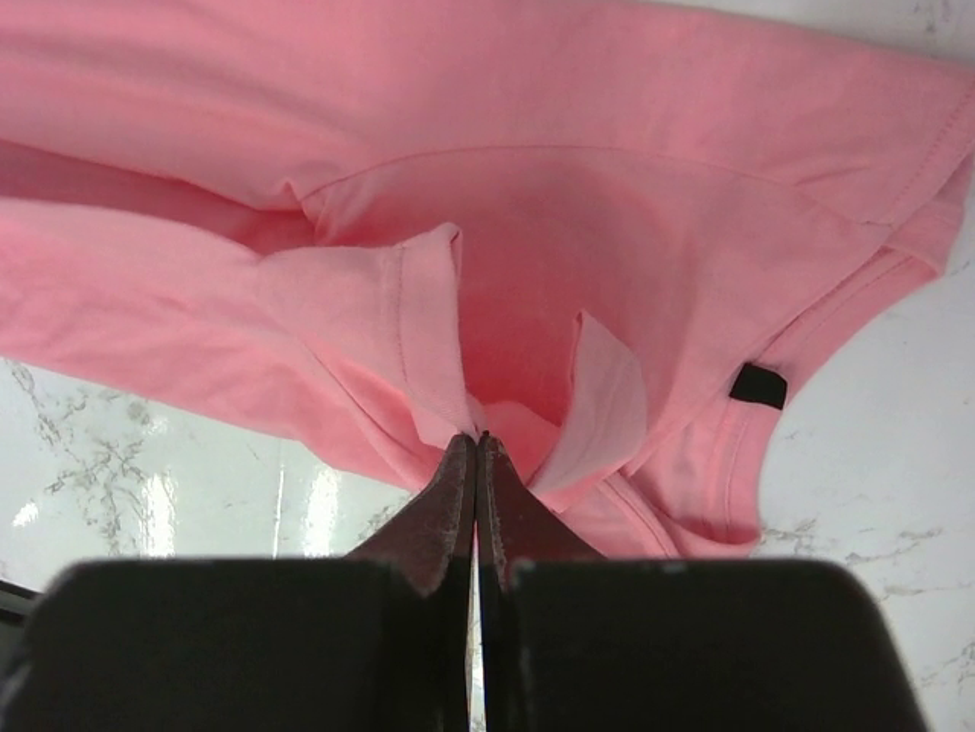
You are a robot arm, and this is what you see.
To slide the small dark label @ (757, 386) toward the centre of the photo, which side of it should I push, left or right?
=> right
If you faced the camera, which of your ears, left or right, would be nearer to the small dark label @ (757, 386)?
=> left
